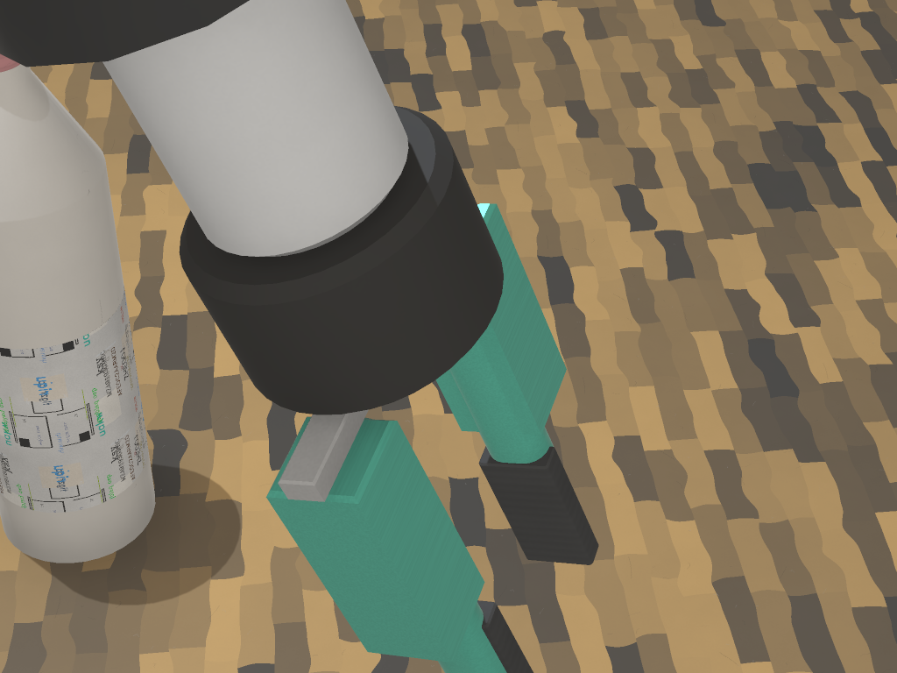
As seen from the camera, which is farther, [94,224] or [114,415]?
[114,415]

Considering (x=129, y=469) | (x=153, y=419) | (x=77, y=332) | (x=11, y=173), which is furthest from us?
(x=153, y=419)

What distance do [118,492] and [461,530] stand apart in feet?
0.639

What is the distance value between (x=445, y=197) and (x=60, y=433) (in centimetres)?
58.1

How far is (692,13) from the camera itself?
142.0cm

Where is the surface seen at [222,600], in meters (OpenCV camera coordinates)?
(-0.124, 0.145, 0.877)

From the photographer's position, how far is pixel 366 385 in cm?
30.7

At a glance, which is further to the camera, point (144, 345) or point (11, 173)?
point (144, 345)

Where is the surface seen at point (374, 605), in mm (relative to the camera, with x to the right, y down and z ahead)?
(-16, 57, 337)

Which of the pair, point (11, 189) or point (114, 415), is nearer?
point (11, 189)

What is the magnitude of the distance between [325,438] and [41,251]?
489 millimetres

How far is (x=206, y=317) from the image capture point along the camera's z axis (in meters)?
1.073

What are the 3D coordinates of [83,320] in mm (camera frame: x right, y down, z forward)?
(-184, -8, 805)

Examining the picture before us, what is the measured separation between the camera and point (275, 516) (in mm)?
928

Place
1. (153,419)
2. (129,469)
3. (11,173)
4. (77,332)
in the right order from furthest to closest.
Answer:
(153,419)
(129,469)
(77,332)
(11,173)

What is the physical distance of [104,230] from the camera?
0.795 m

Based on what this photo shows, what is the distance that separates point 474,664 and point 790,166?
0.920 meters

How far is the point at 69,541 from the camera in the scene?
88.8 centimetres

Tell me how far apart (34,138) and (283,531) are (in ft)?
0.928

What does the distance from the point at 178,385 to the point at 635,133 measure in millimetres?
445

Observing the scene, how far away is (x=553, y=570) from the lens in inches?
35.32

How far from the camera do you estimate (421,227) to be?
29.4 centimetres

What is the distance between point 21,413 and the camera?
0.828 metres
